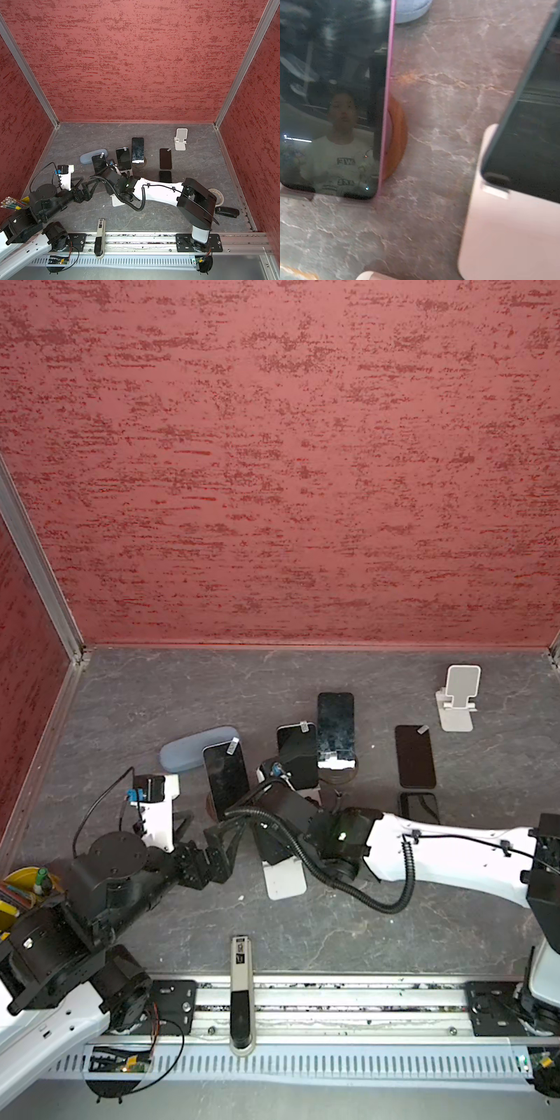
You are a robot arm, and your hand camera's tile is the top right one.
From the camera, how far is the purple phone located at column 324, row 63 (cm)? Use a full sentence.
The depth of the purple phone located at column 324, row 63 is 13.7cm.

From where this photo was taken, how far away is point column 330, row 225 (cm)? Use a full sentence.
The camera's distance to point column 330, row 225 comes out to 19.1cm.

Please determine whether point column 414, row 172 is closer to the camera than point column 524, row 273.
no

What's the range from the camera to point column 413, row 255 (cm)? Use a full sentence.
By my estimate, point column 413, row 255 is 18.7cm from the camera.

